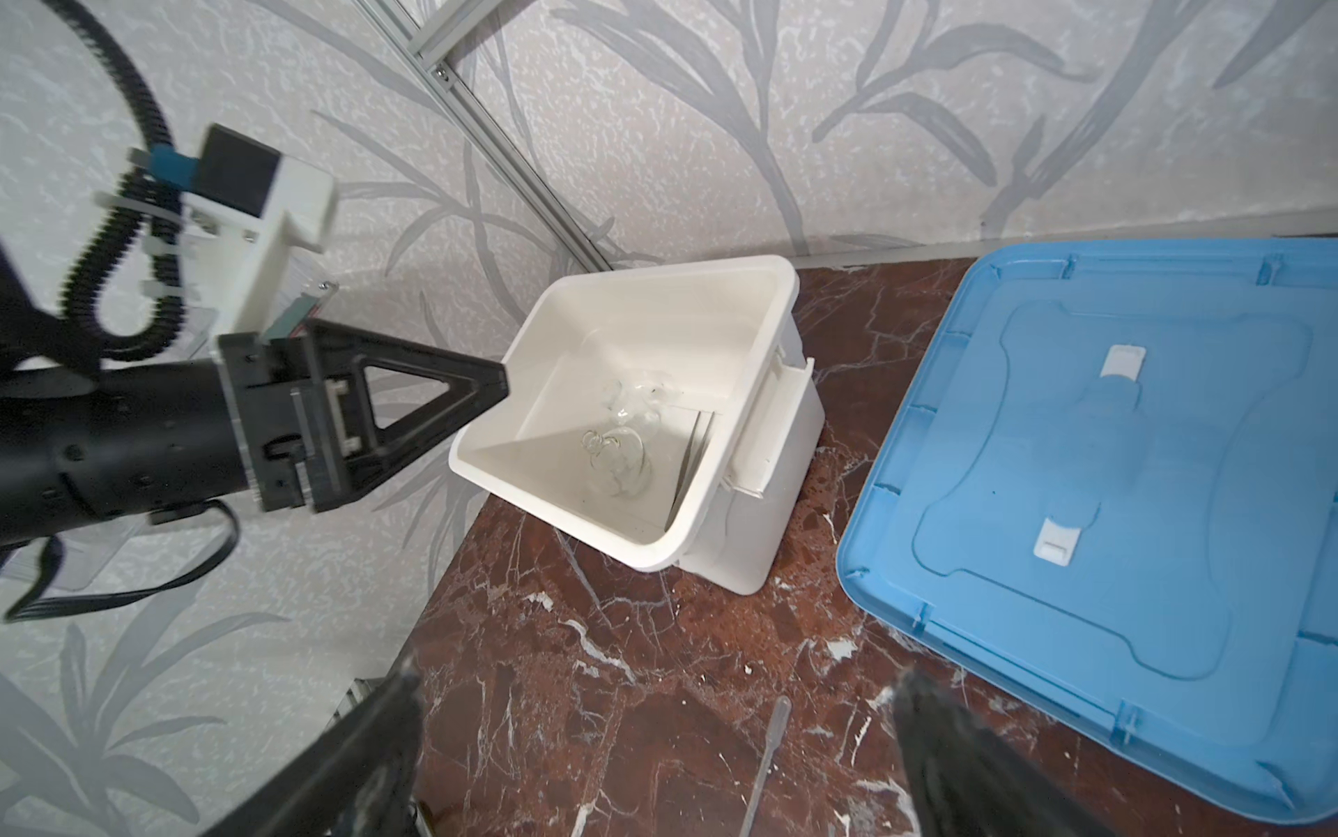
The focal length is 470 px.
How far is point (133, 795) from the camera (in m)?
0.548
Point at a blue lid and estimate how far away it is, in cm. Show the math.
Position in the image: (1094, 527)
Edges: (1087, 243), (1087, 734)
Apparent span = 734 − 243 = 491 px
True span ≈ 34.5 cm
Depth = focal length × true span / apparent span = 470 × 34.5 / 491 = 33.0 cm
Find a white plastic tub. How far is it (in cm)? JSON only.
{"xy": [699, 323], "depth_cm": 45.7}
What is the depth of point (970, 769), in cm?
7.1
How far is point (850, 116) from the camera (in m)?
0.450
